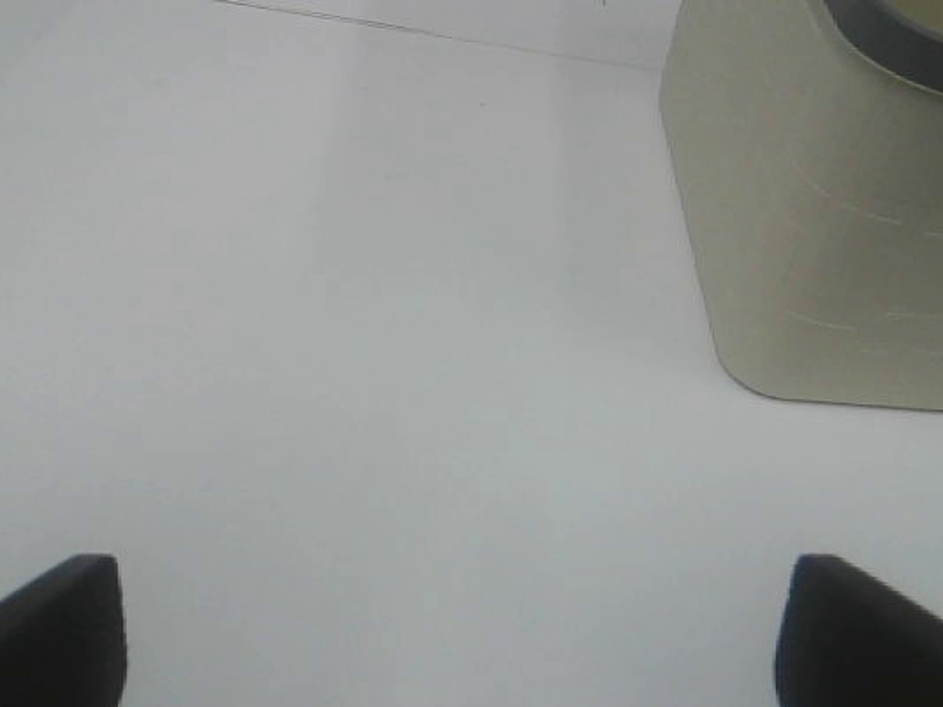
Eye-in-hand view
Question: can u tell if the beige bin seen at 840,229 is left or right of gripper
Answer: right

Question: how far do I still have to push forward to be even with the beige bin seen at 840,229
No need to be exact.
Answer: roughly 11 in

